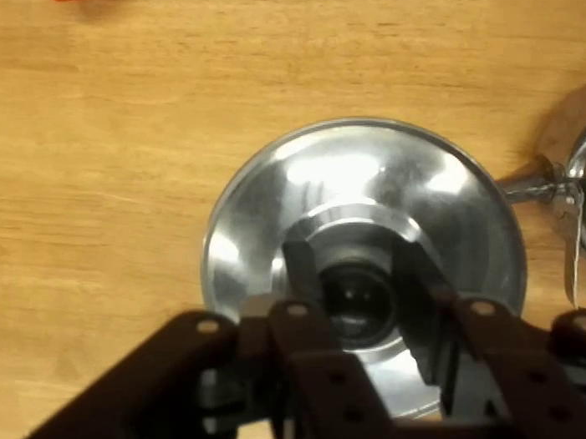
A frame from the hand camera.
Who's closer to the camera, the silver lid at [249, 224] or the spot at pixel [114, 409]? Between the spot at pixel [114, 409] and the silver lid at [249, 224], the nearer to the camera turns out to be the spot at pixel [114, 409].
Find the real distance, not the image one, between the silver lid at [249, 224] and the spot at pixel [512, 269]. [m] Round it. The vector from the silver lid at [249, 224] to the spot at pixel [512, 269] has a length of 0.07 m.
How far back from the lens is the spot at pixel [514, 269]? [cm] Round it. From where the picture was taken, the spot at pixel [514, 269] is about 18 cm away.
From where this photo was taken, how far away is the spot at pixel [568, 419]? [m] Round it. The spot at pixel [568, 419] sits 0.09 m from the camera.
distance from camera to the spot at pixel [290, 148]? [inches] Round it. In this image, the depth of the spot at pixel [290, 148] is roughly 7 in.
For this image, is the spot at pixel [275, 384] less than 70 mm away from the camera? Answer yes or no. No.
